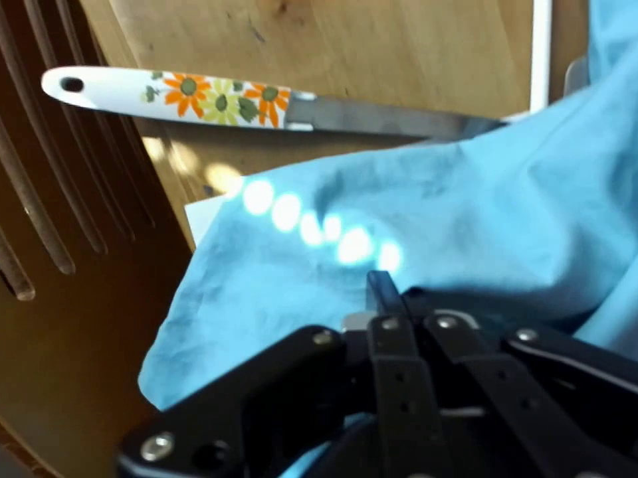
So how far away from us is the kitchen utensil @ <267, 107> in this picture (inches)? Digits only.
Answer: 9.0
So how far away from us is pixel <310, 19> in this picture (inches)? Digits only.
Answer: 9.5
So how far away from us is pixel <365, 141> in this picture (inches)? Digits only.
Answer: 9.9
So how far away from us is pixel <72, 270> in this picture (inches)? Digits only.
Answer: 11.5
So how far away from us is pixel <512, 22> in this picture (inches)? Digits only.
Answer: 10.0
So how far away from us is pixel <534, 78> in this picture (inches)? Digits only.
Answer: 10.2
